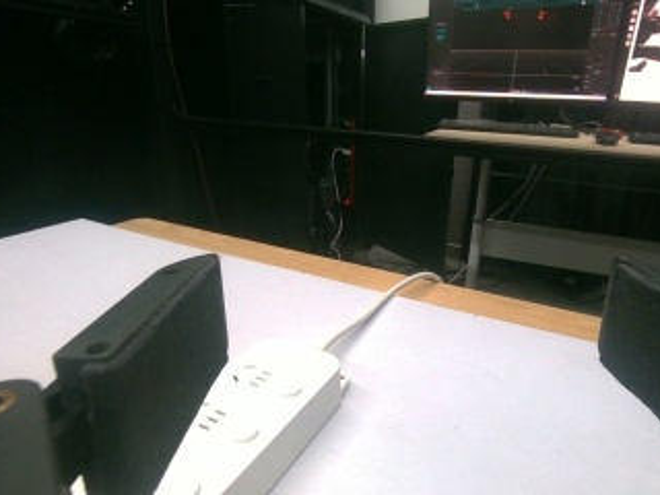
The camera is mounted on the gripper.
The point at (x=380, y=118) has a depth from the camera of 217.6cm.
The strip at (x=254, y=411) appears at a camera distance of 25.8cm.
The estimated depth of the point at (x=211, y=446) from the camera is 23.4cm.
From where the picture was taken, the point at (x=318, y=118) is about 209.1cm away.
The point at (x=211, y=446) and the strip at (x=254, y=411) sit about 3.2cm from each other.
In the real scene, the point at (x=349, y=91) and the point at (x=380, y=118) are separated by 20.2cm, point to point.
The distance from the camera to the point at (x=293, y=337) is 38.9cm.
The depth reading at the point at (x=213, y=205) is 177.8cm.
